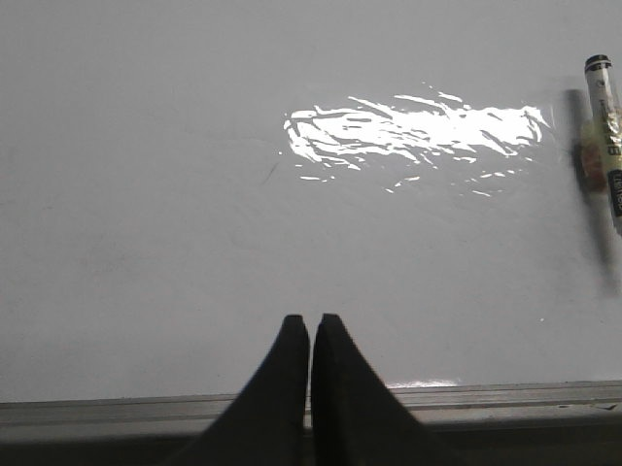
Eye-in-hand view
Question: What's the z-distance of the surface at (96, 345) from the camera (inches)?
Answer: 9.4

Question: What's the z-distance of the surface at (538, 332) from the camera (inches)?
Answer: 10.3

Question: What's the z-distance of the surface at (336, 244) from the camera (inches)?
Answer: 10.5

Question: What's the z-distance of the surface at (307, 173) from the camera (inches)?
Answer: 11.1

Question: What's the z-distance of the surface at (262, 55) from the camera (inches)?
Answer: 12.0

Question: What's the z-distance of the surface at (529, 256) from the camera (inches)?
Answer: 10.8

